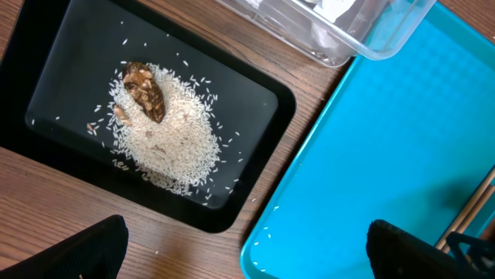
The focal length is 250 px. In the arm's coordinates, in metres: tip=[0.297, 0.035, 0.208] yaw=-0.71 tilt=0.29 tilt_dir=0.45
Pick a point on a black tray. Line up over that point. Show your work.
Black tray: pixel (66, 53)
Where the gripper would land: (226, 135)
Error right in the image ≈ -0.169 m
Error up in the image ≈ 0.091 m
Image right, in the arm's axes = (cos(yaw), sin(yaw)) = (cos(-0.71), sin(-0.71)) = (0.758, -0.652)
Image up, in the arm's axes = (-sin(yaw), cos(yaw)) = (0.652, 0.758)
Move = error right × image right + error up × image up = -0.169 × (0.758, -0.652) + 0.091 × (0.652, 0.758) = (-0.069, 0.179) m
Target = tip + move = (0.297, 0.035) + (-0.069, 0.179) = (0.228, 0.214) m
Length of the move = √((-0.069)² + 0.179²) = 0.192 m
Already lined up (within 0.02 m)? 0.192 ≥ 0.02, so no
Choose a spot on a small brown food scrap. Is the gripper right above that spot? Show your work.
Small brown food scrap: pixel (141, 86)
Where the gripper would land: (226, 135)
Error right in the image ≈ -0.087 m
Error up in the image ≈ 0.056 m
Image right, in the arm's axes = (cos(yaw), sin(yaw)) = (cos(-0.71), sin(-0.71)) = (0.758, -0.652)
Image up, in the arm's axes = (-sin(yaw), cos(yaw)) = (0.652, 0.758)
Move = error right × image right + error up × image up = -0.087 × (0.758, -0.652) + 0.056 × (0.652, 0.758) = (-0.029, 0.099) m
Target = tip + move = (0.297, 0.035) + (-0.029, 0.099) = (0.268, 0.134) m
Length of the move = √((-0.029)² + 0.099²) = 0.103 m
Lined up (within 0.02 m)? 0.103 ≥ 0.02, so no
